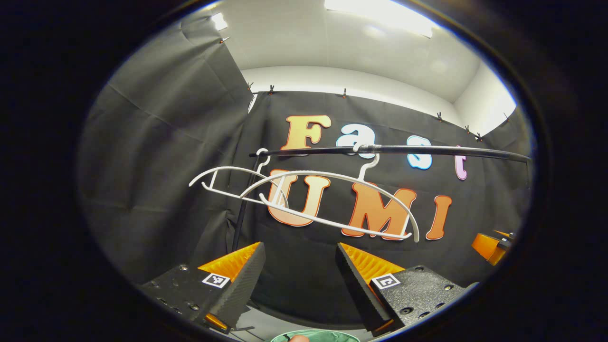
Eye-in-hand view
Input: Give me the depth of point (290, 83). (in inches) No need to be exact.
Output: Roughly 63in.
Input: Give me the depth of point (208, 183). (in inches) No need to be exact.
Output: Roughly 29in.
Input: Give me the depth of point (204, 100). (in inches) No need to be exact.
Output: Roughly 22in.
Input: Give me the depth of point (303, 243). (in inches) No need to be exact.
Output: Roughly 28in.
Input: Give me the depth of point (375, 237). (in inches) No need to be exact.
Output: Roughly 25in.
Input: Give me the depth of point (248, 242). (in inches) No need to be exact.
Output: Roughly 32in.
